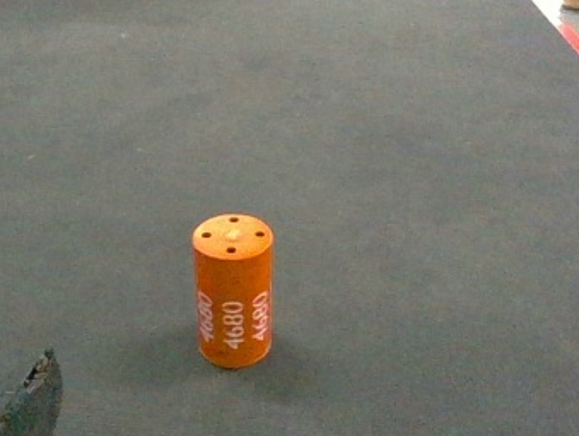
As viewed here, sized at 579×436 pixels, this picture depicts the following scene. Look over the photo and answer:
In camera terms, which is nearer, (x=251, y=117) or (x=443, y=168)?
(x=443, y=168)

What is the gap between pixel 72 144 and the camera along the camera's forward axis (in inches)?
26.32

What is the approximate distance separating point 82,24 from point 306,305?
0.761 metres

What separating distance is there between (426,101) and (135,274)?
46.0cm

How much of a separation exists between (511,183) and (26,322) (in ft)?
1.435

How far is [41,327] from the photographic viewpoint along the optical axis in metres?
0.426

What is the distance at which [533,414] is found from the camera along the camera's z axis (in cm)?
38.3

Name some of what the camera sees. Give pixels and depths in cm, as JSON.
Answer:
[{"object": "cap", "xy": [234, 291], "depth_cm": 37.2}]

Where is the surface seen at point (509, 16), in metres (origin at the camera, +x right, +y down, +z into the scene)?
(0.365, -0.336, 1.142)

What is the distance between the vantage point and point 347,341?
428 mm

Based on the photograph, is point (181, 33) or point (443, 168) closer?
point (443, 168)

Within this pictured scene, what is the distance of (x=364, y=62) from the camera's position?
916mm

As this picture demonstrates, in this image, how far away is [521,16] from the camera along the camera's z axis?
45.01 inches

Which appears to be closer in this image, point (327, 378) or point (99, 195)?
point (327, 378)

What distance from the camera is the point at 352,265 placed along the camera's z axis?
1.646ft

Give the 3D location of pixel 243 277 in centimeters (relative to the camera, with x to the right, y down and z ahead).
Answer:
(-2.6, 3.3, 36.9)

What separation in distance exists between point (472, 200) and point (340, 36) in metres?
0.501

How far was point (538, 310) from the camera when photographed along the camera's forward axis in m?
0.468
